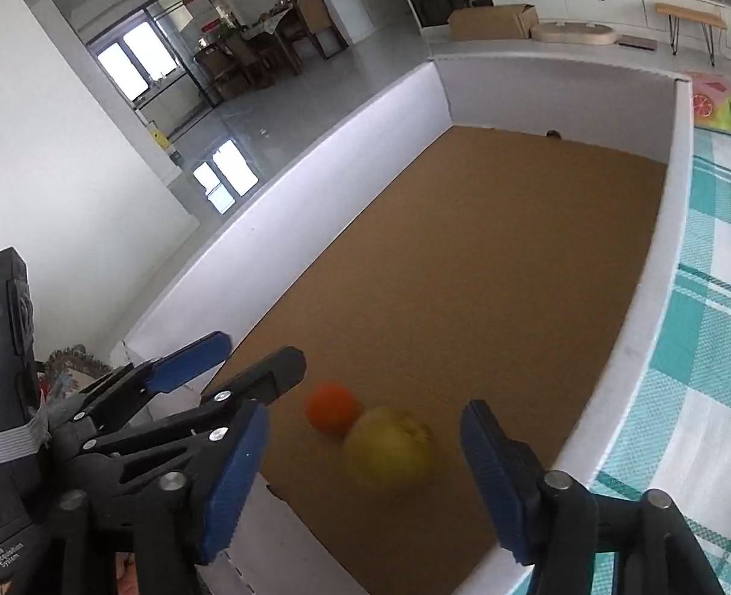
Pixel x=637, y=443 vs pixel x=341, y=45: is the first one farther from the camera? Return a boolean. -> false
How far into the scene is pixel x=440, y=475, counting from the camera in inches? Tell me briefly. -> 7.3 inches from the camera.
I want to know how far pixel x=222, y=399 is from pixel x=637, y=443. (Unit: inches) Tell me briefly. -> Roughly 8.1 inches in a straight line.
